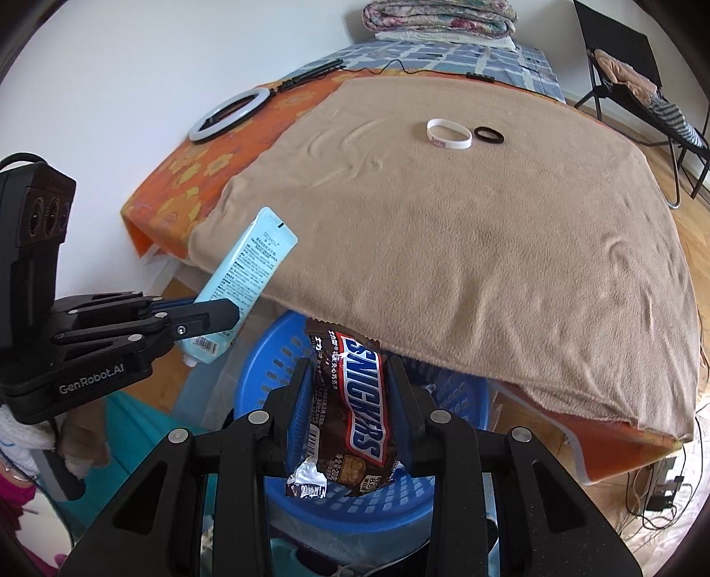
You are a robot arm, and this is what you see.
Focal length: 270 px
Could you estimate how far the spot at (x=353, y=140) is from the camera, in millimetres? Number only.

334

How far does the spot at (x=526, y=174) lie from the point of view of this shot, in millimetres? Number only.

245

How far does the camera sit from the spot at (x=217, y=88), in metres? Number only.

0.622

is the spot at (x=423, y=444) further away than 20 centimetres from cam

no

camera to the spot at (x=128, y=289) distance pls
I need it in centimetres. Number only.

64.5

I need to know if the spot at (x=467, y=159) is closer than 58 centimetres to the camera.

yes

